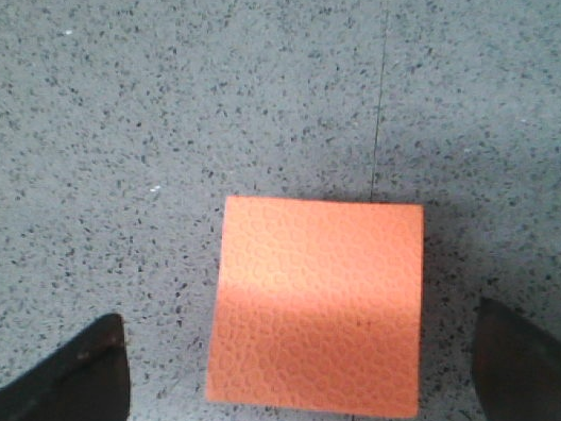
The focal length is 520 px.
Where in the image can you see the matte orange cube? (318, 304)
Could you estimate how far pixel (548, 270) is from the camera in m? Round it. 0.20 m.
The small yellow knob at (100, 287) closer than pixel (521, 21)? No small yellow knob in this image.
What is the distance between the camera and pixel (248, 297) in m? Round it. 0.16 m.
